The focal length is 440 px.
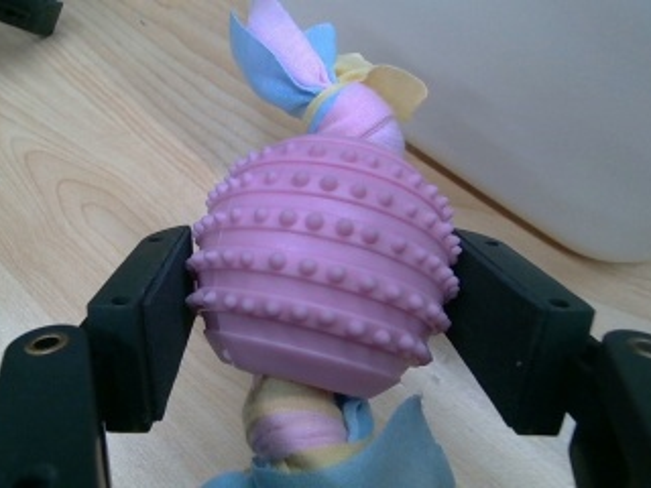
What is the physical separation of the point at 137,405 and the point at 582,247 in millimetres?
191

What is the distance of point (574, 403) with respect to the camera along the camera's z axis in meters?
0.07

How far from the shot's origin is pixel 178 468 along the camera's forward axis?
0.16 meters

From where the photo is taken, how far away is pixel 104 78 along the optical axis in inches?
9.75

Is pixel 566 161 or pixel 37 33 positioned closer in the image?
pixel 566 161

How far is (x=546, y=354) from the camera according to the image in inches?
2.97

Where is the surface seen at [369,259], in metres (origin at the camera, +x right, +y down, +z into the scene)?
(0.007, 0.003, 0.077)

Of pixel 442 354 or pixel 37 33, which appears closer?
pixel 442 354

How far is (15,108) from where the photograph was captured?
0.771 feet

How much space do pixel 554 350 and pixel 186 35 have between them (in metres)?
0.27

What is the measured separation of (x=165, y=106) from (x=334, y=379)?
0.21 metres

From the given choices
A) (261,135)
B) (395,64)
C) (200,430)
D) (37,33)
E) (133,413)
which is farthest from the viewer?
(37,33)

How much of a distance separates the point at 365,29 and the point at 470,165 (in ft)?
0.25

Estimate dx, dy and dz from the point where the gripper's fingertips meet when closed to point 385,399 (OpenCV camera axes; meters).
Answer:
(0.026, 0.055, 0.064)

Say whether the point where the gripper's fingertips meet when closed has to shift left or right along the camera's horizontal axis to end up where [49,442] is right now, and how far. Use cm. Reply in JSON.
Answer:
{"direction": "left", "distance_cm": 2.9}

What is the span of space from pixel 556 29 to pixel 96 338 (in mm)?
148

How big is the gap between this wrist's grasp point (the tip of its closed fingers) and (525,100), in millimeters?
104

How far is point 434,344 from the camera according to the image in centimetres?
18.9

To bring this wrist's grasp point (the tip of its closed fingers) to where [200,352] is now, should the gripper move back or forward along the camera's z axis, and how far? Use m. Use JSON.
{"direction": "forward", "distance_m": 0.068}

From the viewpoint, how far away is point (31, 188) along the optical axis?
212 millimetres

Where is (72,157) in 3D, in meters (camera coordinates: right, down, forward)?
(-0.134, -0.046, 0.221)

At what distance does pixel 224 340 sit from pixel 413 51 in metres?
0.15

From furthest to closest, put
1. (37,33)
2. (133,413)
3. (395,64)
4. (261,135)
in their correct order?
(37,33)
(261,135)
(395,64)
(133,413)

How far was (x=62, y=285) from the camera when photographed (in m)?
0.19

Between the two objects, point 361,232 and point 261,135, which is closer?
point 361,232

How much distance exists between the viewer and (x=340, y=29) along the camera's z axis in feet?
0.65

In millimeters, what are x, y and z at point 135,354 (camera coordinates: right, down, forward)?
(-30, 18, 68)
